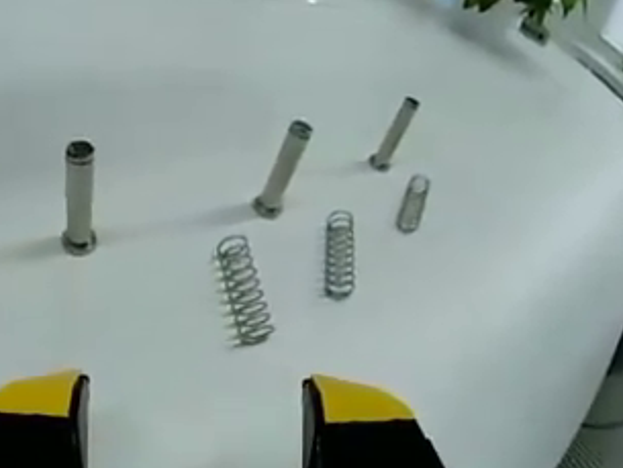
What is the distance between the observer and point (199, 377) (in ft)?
0.549

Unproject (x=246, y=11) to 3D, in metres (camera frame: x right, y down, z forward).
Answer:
(-0.068, -0.261, 0.457)

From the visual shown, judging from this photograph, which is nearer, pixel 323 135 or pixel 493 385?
pixel 493 385

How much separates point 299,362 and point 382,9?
2.250 ft

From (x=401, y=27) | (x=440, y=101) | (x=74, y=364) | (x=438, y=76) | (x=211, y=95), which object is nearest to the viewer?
(x=74, y=364)

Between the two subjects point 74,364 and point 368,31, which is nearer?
point 74,364

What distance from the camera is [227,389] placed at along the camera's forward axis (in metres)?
0.169

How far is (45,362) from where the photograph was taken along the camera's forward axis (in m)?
0.142

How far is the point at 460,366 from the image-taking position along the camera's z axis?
0.223 metres

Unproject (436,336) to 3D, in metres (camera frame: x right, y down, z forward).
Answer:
(0.071, 0.057, 0.231)

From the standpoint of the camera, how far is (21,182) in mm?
189

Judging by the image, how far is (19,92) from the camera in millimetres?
233

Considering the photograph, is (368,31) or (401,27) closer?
(368,31)

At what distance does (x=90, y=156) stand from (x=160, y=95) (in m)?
0.159

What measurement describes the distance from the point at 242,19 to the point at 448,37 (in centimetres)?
46.1

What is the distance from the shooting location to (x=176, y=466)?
0.459 ft

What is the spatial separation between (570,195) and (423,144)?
22.2 cm

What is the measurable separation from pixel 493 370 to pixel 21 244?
0.854 feet

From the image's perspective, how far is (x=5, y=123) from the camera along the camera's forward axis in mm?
211

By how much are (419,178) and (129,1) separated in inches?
13.77

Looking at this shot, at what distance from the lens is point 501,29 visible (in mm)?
816

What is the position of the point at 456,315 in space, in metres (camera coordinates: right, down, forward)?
(0.088, 0.049, 0.247)

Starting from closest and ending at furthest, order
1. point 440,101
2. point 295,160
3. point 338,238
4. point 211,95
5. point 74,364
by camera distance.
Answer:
point 74,364 → point 295,160 → point 338,238 → point 211,95 → point 440,101
